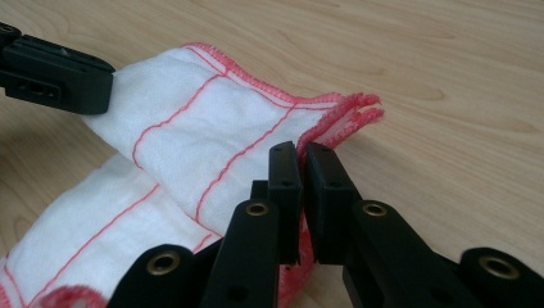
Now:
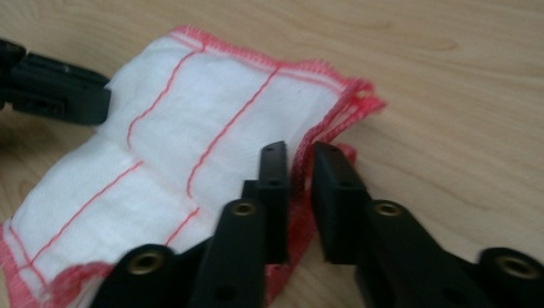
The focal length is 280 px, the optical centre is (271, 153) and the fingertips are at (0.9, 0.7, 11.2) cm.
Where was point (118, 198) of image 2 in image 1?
[115, 241]
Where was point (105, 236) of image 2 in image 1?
[102, 282]
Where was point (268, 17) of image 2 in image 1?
[267, 56]
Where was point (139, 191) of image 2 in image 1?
[135, 235]
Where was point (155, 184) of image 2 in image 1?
[154, 223]
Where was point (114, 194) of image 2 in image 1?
[111, 236]
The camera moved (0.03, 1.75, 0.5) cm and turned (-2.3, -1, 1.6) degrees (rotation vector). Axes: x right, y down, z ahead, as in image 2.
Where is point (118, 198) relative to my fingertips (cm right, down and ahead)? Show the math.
In image 1: (115, 241)
Lens distortion: small
Without the rotation = (115, 241) rotated by (2.3, 1, -1.6) degrees = (125, 232)
Shift in y = 232 - 198 = 34 px
Pixels from centre = 232 - 153 = 79 px
Depth = (focal length * move down - pixels from centre * move ahead) / shift = (280 * 1.75 - 79 * 0.5) / 34 = (490 - 39.5) / 34 = 450.5 / 34 = 13.2 cm
Right of the camera = (x - centre x) * depth / focal length = (118 - 271) * 13.2 / 280 = -7.2 cm
Down from the camera = (y - centre y) * depth / focal length = (198 - 153) * 13.2 / 280 = 2.1 cm
From the fingertips = (right, down, depth) - fingertips = (-7.2, 2.1, 13.2) - (0.9, 0.7, 11.2) = (-8.1, 1.4, 2.0) cm
Is that point where the fingertips would close? no
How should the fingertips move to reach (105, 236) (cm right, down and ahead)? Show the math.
In image 1: (102, 282)
Lens distortion: small
Without the rotation = (102, 282) rotated by (2.3, 1, -1.6) degrees = (115, 272)
Shift in y = 272 - 236 = 36 px
Pixels from centre = 272 - 153 = 119 px
Depth = (focal length * move down - pixels from centre * move ahead) / shift = (280 * 1.75 - 119 * 0.5) / 36 = (490 - 59.5) / 36 = 430.5 / 36 = 12.0 cm
Right of the camera = (x - centre x) * depth / focal length = (105 - 271) * 12.0 / 280 = -7.1 cm
Down from the camera = (y - centre y) * depth / focal length = (236 - 153) * 12.0 / 280 = 3.6 cm
From the fingertips = (right, down, depth) - fingertips = (-7.1, 3.6, 12.0) - (0.9, 0.7, 11.2) = (-8.0, 2.9, 0.8) cm
Is that point where the fingertips would close? no
